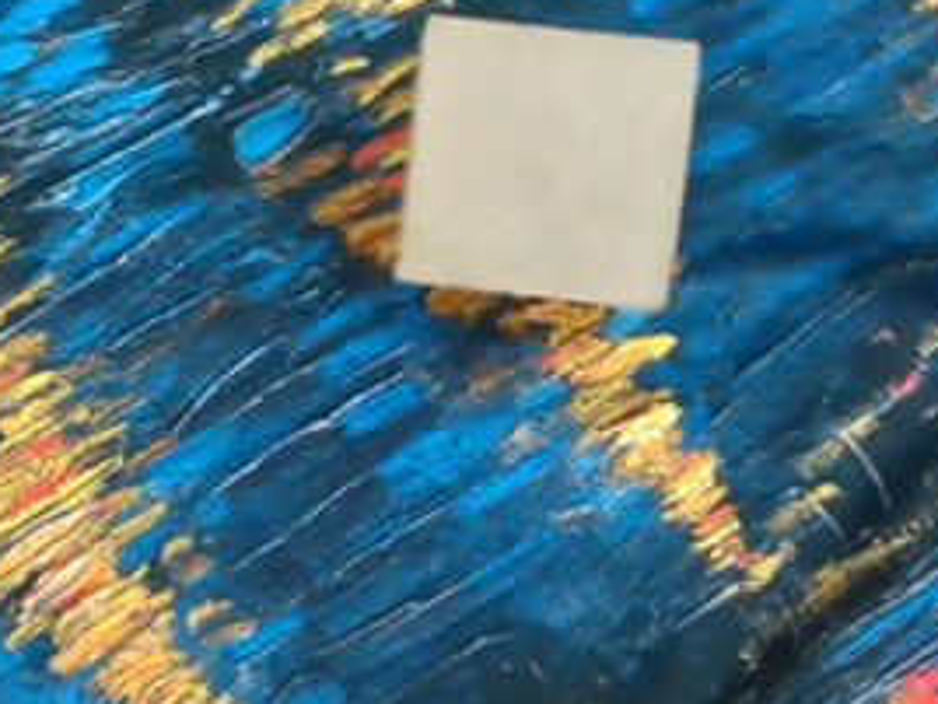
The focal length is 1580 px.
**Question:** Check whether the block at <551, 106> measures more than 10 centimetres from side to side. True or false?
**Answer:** False.

